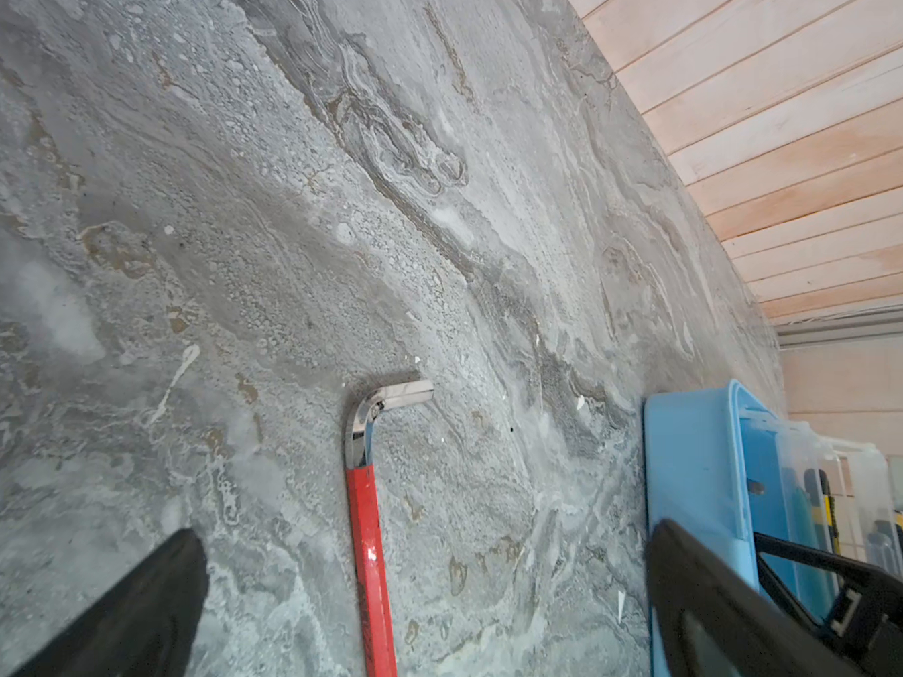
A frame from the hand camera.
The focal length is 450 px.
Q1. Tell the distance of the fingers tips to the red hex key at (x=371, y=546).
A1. Approximately 11.2cm

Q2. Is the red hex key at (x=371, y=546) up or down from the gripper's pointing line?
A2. Down

